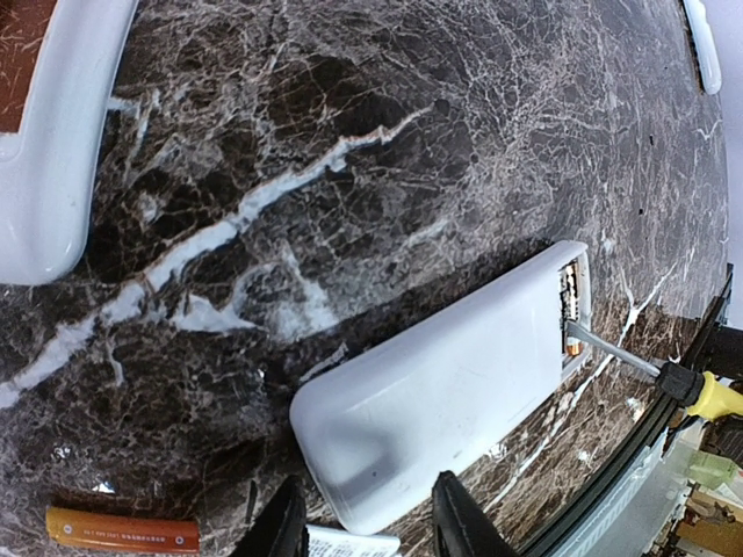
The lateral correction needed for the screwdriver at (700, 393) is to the right.
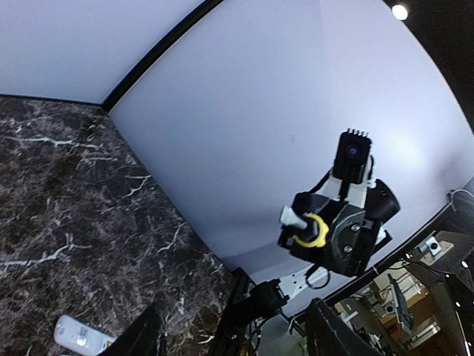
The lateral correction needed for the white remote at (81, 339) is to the left.
